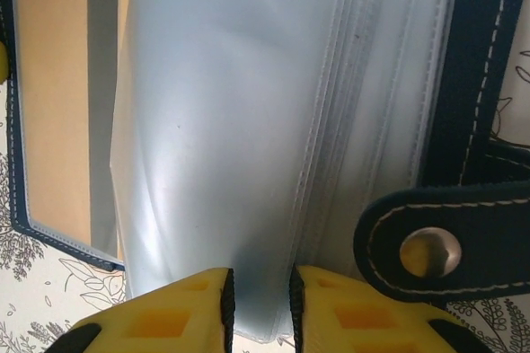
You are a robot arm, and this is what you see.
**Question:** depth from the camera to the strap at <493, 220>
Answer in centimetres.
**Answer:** 5.7 cm

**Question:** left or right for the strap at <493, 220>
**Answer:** right

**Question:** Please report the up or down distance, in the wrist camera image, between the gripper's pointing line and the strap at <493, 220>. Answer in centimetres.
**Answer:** up: 3.7 cm

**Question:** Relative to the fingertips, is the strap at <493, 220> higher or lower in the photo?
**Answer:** higher

